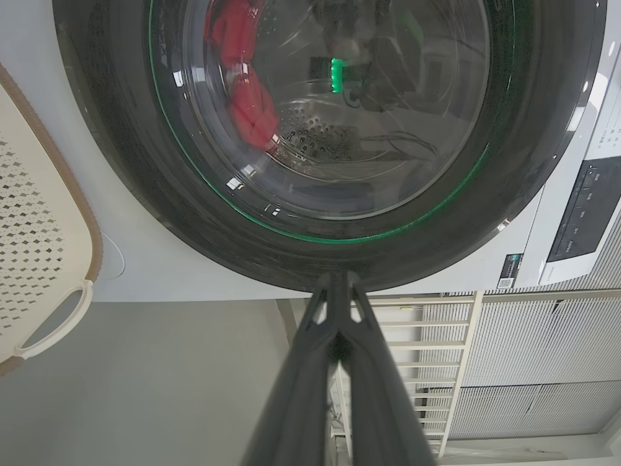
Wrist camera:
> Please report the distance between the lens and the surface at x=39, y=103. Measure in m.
0.384 meters
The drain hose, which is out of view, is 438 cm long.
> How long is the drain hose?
438 cm
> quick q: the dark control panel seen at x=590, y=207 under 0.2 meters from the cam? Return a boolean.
false
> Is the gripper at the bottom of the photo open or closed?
The gripper looks closed, with its tips together.
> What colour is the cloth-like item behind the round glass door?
It is red.
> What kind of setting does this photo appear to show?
A home laundry area
